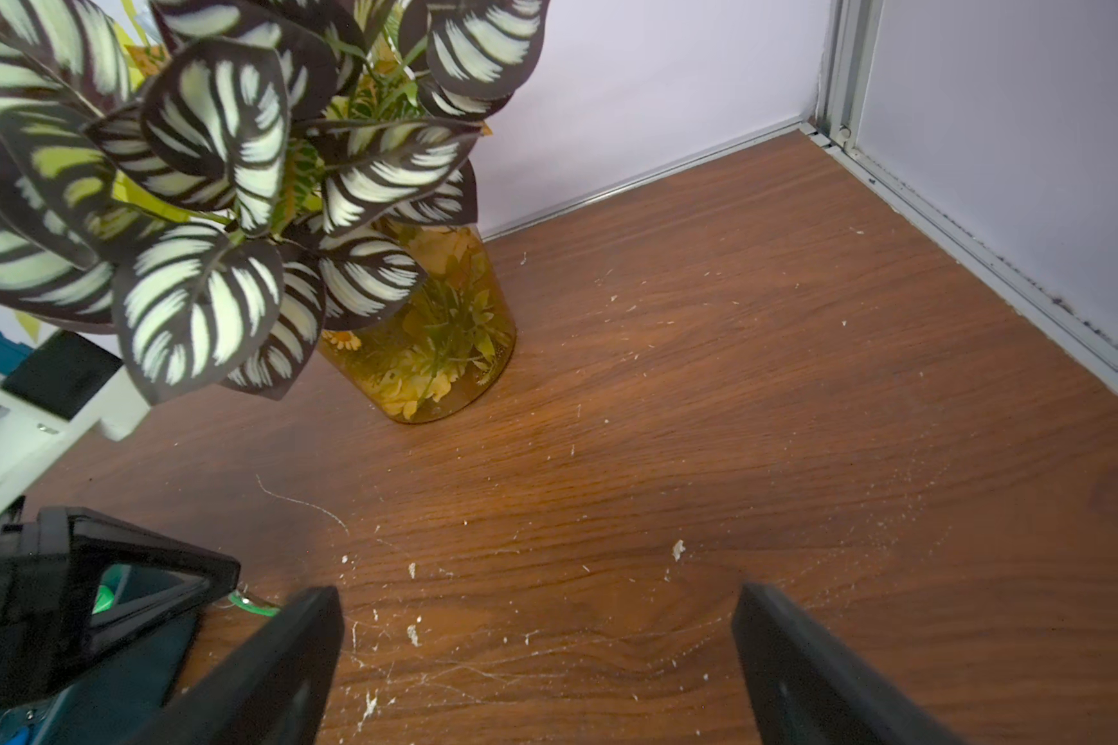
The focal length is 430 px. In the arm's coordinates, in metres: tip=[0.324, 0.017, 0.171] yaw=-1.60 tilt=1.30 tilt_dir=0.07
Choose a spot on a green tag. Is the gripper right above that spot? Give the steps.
Green tag: at (251, 603)
Where the gripper would land: (643, 738)
Error right in the image: about -0.267 m
Error up in the image: about 0.082 m
Image right, in the arm's axes = (cos(yaw), sin(yaw)) = (cos(-1.60), sin(-1.60)) = (-0.029, -1.000)
Image up, in the arm's axes = (-sin(yaw), cos(yaw)) = (1.000, -0.029)
Move = error right * image right + error up * image up = -0.267 * (-0.029, -1.000) + 0.082 * (1.000, -0.029) = (0.090, 0.265) m
Goal = tip + move = (0.324, 0.017) + (0.090, 0.265) = (0.414, 0.282) m
Distance to move = sqrt(0.090^2 + 0.265^2) = 0.280 m
Lined up (within 0.02 m)? 0.280 >= 0.02, so no
